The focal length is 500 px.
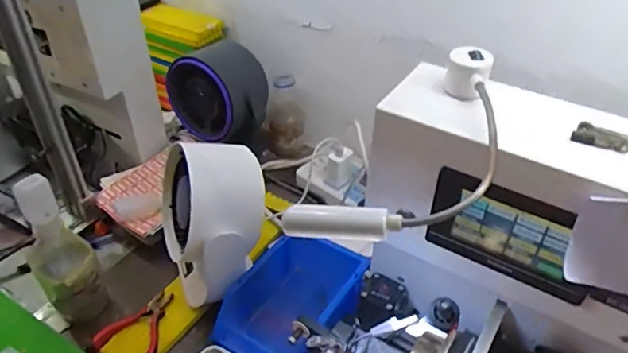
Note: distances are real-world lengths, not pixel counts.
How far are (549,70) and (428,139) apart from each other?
334 mm

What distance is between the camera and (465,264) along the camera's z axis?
54.2 cm

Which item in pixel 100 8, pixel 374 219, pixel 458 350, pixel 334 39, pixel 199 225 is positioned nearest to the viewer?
pixel 374 219

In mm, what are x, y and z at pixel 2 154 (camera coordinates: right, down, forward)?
(-530, -37, 859)

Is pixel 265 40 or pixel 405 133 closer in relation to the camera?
pixel 405 133

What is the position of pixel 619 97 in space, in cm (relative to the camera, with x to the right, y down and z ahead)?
(38.1, -9.8, 62.8)

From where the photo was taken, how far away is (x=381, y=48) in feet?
2.833

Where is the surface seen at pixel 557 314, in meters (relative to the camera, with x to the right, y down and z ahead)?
(0.240, 0.136, 0.496)

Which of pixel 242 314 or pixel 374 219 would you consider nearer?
pixel 374 219

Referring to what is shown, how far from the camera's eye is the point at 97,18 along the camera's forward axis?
30.06 inches

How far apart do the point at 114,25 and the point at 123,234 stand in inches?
13.09

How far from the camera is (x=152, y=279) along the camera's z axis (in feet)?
2.474

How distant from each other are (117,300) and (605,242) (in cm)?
62.4

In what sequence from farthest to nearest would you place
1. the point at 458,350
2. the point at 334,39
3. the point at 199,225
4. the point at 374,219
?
the point at 334,39 → the point at 199,225 → the point at 458,350 → the point at 374,219

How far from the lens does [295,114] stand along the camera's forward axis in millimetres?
953

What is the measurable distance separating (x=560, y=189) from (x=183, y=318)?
0.503 m

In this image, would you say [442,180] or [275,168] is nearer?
[442,180]

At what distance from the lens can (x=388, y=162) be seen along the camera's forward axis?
0.451 meters

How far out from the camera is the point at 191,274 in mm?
708

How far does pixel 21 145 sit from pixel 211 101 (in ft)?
1.086

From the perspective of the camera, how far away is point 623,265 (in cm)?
36.7

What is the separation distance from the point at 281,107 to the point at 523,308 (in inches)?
22.59

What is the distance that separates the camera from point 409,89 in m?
0.453
